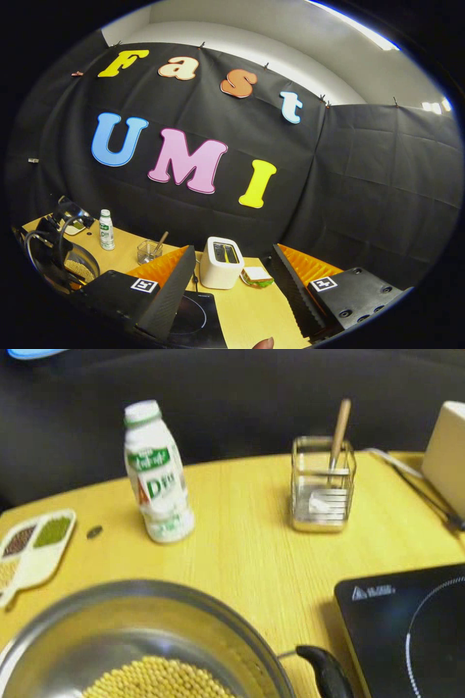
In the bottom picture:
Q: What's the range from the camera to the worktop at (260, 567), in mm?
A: approx. 372 mm
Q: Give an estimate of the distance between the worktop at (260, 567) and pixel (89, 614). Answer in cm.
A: approx. 19.8 cm
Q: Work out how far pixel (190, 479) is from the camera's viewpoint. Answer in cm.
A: approx. 58.0 cm
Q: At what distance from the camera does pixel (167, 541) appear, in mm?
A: approx. 431 mm
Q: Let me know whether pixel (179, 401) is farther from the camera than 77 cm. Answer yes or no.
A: no
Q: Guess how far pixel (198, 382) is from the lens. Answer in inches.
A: approx. 22.1 in
